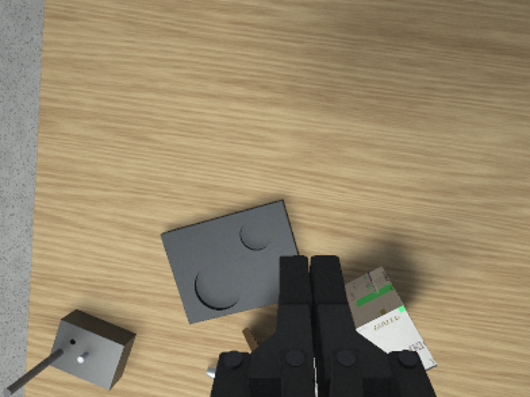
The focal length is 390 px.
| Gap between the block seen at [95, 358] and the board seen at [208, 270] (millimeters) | 64 mm |
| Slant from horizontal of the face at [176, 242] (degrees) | 0 deg |
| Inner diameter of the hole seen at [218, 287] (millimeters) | 48 mm |
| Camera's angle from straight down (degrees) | 10 deg |
